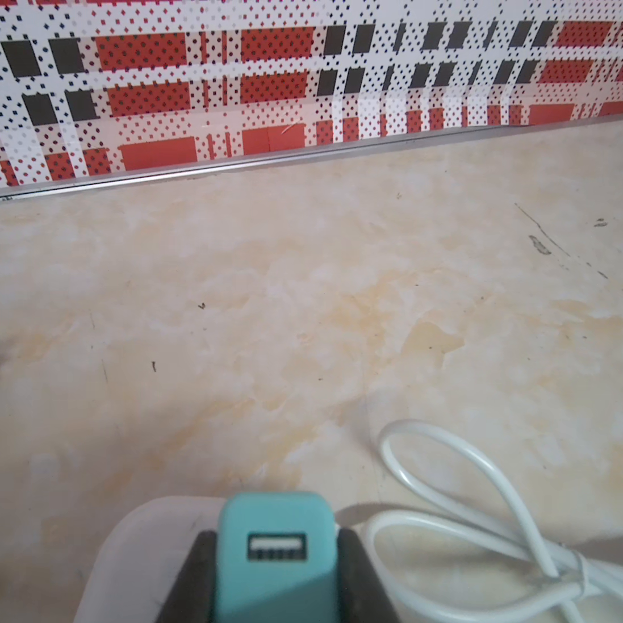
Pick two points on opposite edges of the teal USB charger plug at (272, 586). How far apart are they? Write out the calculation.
Actual span ≈ 2.5 cm
Edge pixels: (215, 586), (337, 586)
Apparent span = 337 - 215 = 122 px
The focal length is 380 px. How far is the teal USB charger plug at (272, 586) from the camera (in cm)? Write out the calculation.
Depth = focal length × actual span / apparent span = 380 × 2.5 / 122 = 7.8 cm
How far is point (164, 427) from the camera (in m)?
0.19
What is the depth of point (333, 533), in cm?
8.2
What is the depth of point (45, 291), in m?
0.23
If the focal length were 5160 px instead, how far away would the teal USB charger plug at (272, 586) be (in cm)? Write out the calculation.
Depth = focal length × actual span / apparent span = 5160 × 2.5 / 122 = 105.7 cm
